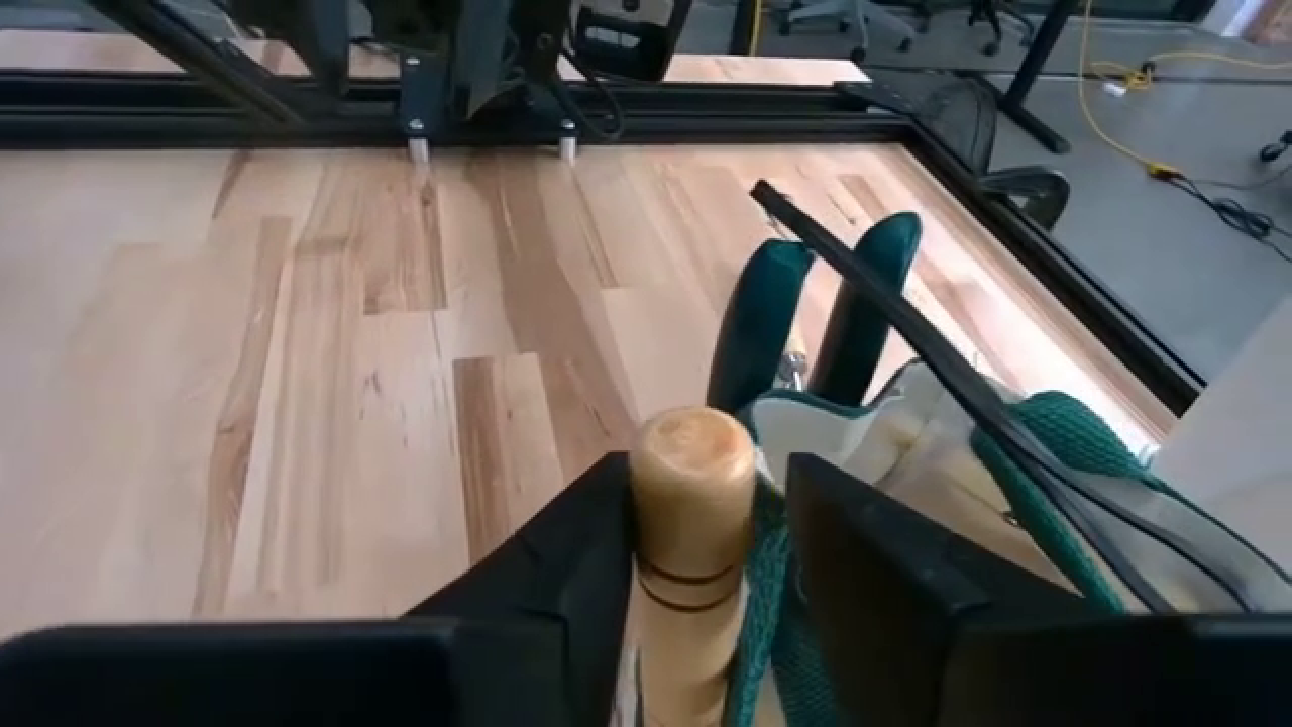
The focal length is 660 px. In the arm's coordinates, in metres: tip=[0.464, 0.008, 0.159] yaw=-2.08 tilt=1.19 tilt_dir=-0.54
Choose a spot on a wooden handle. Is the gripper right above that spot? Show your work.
Wooden handle: pixel (693, 451)
Going straight down, the gripper lands at: (722, 476)
Offset right in the image ≈ -0.007 m
Offset up in the image ≈ -0.008 m, ignoring height (the point only appears above the landing spot because of the viewpoint)
Image right, in the arm's axes = (cos(yaw), sin(yaw)) = (cos(-2.08), sin(-2.08)) = (-0.487, -0.873)
Image up, in the arm's axes = (-sin(yaw), cos(yaw)) = (0.873, -0.487)
Move = offset right × image right + offset up × image up = -0.007 × (-0.487, -0.873) + (-0.008) × (0.873, -0.487) = (-0.004, 0.010) m
New position = tip + move = (0.464, 0.008) + (-0.004, 0.010) = (0.460, 0.018) m
Length of the move = √((-0.004)² + 0.010²) = 0.011 m
Lined up (within 0.02 m)? 0.011 < 0.02, so yes
